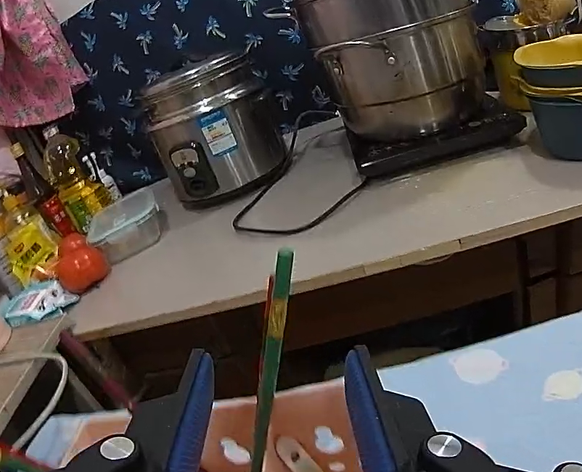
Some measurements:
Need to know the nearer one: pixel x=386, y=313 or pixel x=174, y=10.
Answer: Pixel x=386, y=313.
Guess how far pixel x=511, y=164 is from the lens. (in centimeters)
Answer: 59 cm.
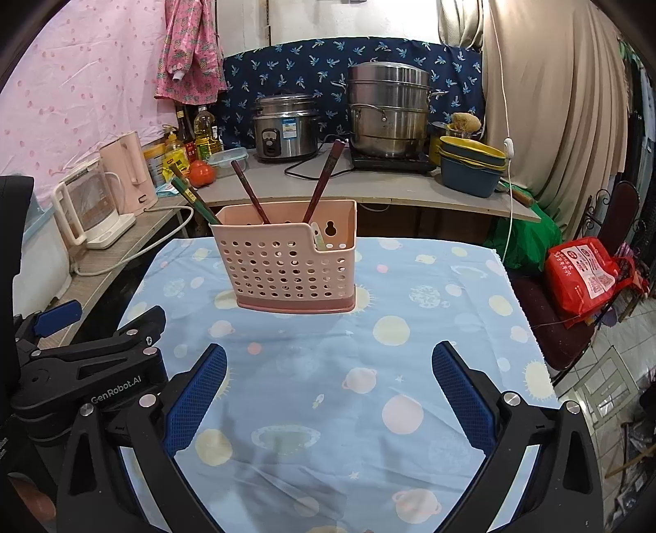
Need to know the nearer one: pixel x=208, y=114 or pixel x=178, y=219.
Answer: Pixel x=178, y=219.
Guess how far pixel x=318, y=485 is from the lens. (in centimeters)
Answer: 19 cm.
